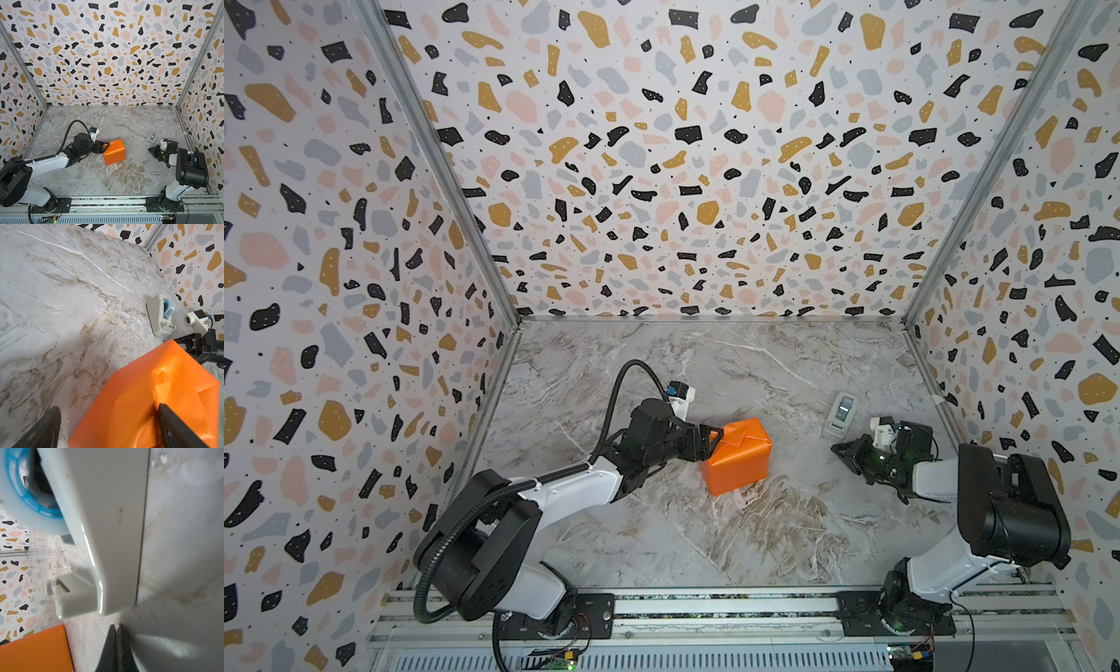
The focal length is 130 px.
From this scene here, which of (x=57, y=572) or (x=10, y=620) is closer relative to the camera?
(x=57, y=572)

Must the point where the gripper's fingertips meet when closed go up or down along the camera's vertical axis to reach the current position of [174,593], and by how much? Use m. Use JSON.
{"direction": "up", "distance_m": 0.035}

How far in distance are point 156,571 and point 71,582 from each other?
0.049m

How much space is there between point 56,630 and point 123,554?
232mm

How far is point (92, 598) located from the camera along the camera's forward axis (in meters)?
0.067

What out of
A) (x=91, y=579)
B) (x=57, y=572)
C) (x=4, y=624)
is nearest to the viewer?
(x=91, y=579)

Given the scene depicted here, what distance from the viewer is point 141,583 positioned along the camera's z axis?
7.6cm

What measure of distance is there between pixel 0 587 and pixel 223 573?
0.998 meters

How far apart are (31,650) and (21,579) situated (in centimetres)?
75.6

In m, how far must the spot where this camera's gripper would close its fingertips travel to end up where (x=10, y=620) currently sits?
0.896

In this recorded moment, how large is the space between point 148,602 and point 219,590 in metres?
0.036

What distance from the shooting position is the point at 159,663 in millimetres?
71

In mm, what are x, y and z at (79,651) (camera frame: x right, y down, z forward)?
(-47, 122, 183)

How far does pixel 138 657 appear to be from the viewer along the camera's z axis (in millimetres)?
85

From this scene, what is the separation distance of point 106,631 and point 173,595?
0.264ft

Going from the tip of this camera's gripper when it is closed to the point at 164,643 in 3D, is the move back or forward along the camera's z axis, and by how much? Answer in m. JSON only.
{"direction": "back", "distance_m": 0.028}

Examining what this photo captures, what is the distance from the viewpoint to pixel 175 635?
62 millimetres

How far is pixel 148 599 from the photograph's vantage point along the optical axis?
2.87 inches

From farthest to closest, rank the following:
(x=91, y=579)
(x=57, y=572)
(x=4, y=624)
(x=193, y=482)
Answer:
(x=4, y=624) > (x=57, y=572) > (x=91, y=579) > (x=193, y=482)

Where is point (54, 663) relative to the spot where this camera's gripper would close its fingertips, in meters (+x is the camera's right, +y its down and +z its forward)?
(-0.096, 0.104, 0.110)

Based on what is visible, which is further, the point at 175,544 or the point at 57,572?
the point at 57,572

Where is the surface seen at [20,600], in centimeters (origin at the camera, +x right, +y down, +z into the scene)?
(-55.1, 22.5, 78.1)

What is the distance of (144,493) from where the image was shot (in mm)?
65

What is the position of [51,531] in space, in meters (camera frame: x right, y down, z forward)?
(-0.030, -0.013, 0.063)

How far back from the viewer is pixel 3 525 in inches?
24.13

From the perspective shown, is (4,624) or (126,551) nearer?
(126,551)

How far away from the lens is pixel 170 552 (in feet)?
0.195
